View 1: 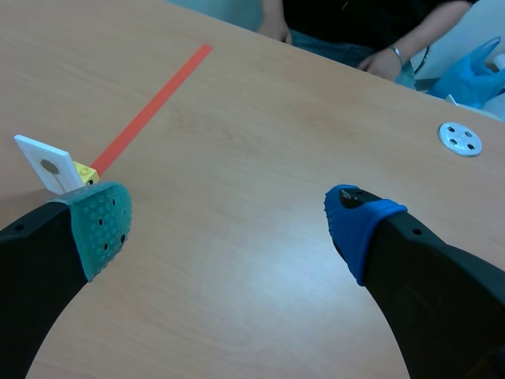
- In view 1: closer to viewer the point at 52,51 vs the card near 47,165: The card near 47,165
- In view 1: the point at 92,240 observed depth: 111 millimetres
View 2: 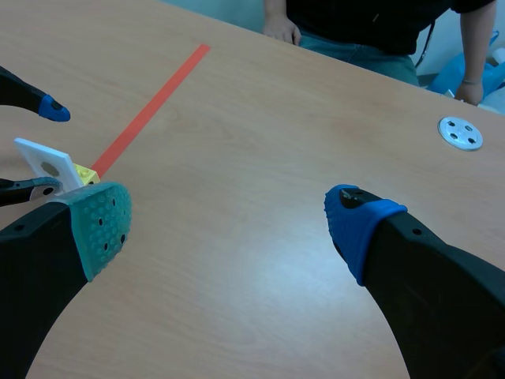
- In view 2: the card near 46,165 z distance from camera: 311 millimetres
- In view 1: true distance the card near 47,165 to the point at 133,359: 207 millimetres
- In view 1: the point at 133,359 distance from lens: 278 millimetres
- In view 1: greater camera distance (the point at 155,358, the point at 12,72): The point at 12,72
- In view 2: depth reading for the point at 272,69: 547 millimetres
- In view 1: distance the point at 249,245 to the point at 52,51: 446 millimetres
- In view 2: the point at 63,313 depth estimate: 289 millimetres
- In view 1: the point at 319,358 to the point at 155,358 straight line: 156 millimetres
